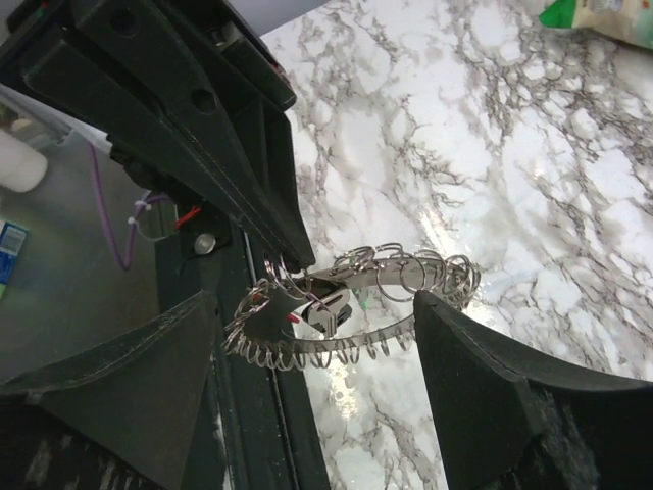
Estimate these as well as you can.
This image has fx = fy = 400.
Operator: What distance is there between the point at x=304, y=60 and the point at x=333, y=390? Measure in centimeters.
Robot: 46.4 centimeters
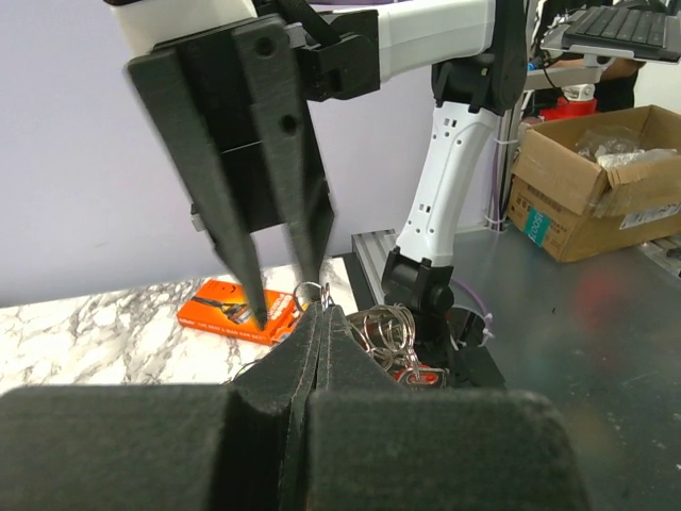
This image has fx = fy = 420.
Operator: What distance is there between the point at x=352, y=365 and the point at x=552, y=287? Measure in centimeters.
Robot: 70.4 centimeters
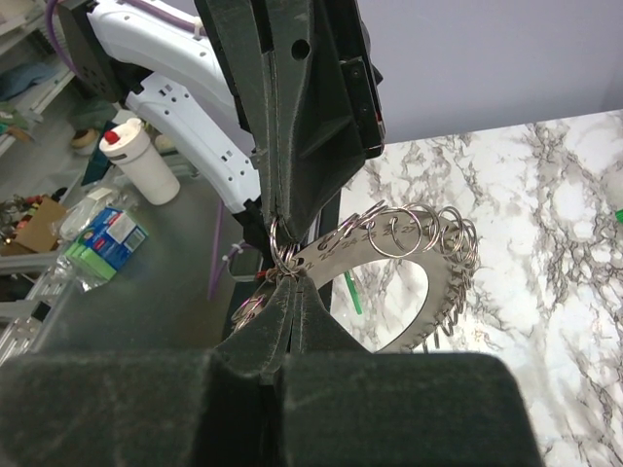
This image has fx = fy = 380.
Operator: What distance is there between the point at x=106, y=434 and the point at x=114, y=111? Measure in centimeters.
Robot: 303.0 centimeters
